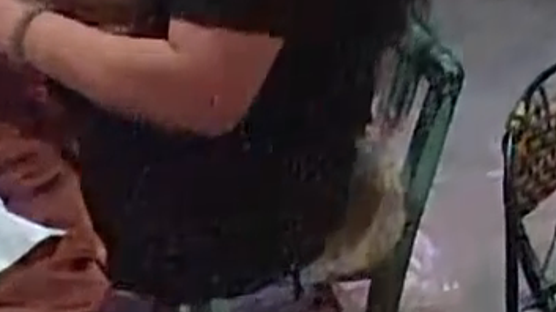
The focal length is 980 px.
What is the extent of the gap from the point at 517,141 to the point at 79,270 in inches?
18.49

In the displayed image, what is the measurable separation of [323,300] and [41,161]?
433 mm

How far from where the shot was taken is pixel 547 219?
1167mm

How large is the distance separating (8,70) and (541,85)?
1.883 feet

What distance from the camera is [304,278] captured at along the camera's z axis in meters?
1.179

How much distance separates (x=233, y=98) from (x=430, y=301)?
24.75 inches

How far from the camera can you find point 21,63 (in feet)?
3.393

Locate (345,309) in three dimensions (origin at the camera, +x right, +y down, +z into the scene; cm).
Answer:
(8.6, 19.4, 124.4)

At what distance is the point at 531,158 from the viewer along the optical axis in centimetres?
106.9

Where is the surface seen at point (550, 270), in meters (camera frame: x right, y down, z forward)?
(0.326, 0.137, 1.182)

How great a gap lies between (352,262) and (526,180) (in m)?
0.249

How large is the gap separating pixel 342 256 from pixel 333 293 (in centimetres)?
6.4

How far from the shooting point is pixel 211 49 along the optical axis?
0.911 m

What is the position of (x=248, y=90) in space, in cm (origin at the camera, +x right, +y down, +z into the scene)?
(-2.9, -6.3, 95.0)

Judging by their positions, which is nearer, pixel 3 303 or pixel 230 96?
pixel 3 303

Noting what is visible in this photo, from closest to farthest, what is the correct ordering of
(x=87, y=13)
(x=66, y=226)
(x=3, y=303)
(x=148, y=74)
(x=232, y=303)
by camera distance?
(x=3, y=303) → (x=66, y=226) → (x=148, y=74) → (x=232, y=303) → (x=87, y=13)

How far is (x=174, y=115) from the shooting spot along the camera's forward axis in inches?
39.45

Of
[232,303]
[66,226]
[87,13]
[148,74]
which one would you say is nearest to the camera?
[66,226]

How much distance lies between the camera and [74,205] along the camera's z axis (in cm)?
85.8

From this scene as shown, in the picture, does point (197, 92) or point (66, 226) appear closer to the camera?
point (66, 226)

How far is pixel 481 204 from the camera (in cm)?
167.1

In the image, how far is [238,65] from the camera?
3.051ft

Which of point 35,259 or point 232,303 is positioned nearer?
point 35,259
